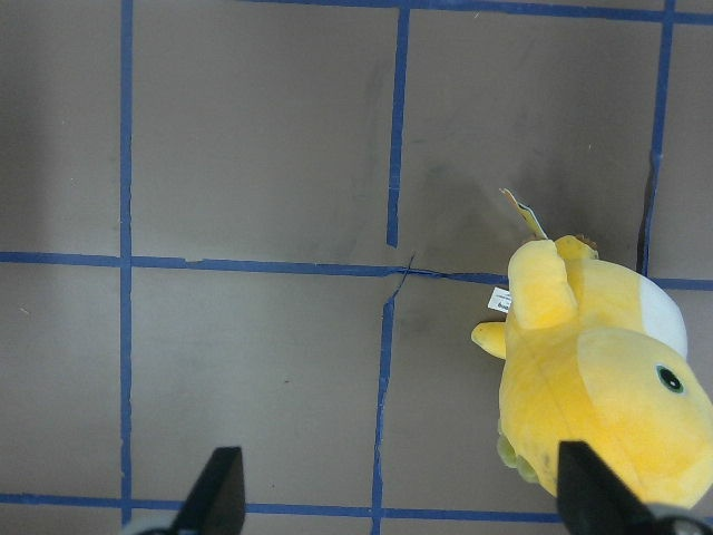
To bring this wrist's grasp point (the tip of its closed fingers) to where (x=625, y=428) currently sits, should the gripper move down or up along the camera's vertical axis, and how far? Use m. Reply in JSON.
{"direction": "down", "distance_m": 0.025}

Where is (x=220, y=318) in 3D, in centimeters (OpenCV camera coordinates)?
(-12.7, 4.5, 47.7)

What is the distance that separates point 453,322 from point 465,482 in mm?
155

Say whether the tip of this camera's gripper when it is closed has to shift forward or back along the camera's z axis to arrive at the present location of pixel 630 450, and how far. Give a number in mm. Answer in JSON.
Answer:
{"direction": "forward", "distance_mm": 105}

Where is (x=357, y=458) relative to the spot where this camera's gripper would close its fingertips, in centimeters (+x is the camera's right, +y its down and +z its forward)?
(-1.3, 12.2, 33.1)

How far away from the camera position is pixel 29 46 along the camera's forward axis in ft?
1.484

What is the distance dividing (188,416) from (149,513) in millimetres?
105

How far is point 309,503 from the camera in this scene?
495 millimetres

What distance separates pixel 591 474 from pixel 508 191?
0.367 m

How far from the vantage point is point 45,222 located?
1.535 ft

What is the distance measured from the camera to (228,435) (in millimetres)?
488

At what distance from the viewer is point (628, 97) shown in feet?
1.510

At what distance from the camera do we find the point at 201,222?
18.46 inches

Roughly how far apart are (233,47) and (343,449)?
1.247ft

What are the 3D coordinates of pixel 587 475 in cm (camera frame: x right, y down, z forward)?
(5.6, 5.0, 12.5)

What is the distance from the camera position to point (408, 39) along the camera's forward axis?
1.489 feet

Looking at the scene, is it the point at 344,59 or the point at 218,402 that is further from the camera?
the point at 218,402

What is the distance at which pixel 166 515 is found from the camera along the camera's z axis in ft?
1.627

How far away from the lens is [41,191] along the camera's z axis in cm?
46.5

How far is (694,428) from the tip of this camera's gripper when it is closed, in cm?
19.1

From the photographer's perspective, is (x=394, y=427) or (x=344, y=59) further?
(x=394, y=427)

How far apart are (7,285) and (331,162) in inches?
12.54

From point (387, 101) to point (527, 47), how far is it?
13.2 cm

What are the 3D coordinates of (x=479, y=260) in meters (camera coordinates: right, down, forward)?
(0.111, -0.008, 0.474)
